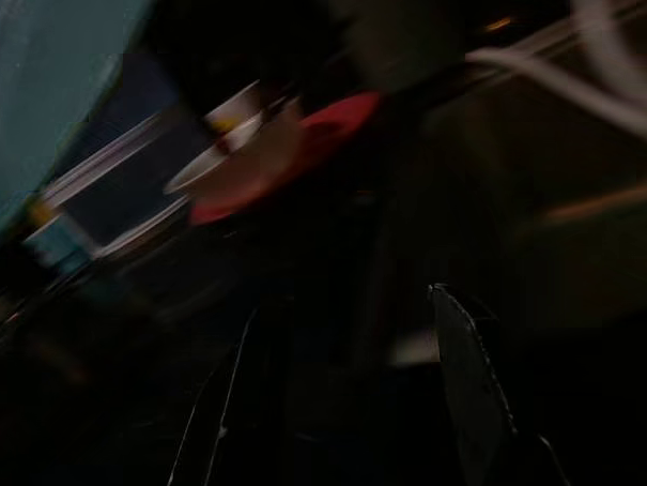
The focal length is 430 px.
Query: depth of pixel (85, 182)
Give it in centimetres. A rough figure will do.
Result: 59 cm
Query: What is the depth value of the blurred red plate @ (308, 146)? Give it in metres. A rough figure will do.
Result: 0.40 m
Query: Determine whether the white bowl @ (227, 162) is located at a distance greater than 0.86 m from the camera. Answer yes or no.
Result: no
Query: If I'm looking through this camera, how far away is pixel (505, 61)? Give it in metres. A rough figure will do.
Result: 0.41 m
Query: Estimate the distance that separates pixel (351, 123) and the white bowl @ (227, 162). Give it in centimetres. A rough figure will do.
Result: 14 cm
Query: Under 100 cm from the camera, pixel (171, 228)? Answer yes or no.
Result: yes
